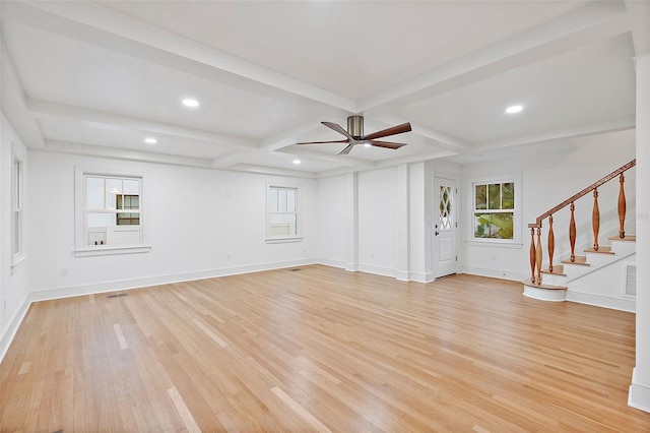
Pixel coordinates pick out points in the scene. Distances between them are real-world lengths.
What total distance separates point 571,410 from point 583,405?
141 millimetres

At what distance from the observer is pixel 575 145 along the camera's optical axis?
505cm

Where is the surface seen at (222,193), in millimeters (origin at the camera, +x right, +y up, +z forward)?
(-2307, 517, 6773)

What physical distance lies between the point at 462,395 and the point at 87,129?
534 cm

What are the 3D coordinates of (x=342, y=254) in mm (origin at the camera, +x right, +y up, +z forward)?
(459, -984, 7742)

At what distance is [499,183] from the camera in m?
6.29

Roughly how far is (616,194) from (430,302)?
3516 millimetres

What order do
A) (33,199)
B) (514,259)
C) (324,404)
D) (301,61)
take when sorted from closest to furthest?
(324,404)
(301,61)
(33,199)
(514,259)

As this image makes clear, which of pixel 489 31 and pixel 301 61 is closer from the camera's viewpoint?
pixel 489 31

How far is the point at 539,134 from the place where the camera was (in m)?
4.42

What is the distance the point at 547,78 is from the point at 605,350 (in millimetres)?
2615

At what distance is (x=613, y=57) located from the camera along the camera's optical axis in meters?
2.39

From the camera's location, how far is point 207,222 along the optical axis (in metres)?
6.53

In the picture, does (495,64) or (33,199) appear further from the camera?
(33,199)

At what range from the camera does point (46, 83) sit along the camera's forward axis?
276 cm

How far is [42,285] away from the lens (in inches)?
186

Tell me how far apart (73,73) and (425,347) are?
4.05m

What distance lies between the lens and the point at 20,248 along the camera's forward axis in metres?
4.15

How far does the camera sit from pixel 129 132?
426cm

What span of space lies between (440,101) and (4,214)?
4.75 meters

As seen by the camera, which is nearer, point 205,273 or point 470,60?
point 470,60

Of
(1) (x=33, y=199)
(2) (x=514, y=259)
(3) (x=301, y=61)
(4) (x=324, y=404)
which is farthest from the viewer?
(2) (x=514, y=259)

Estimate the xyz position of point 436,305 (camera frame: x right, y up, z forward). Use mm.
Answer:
(1615, -1291, 4352)
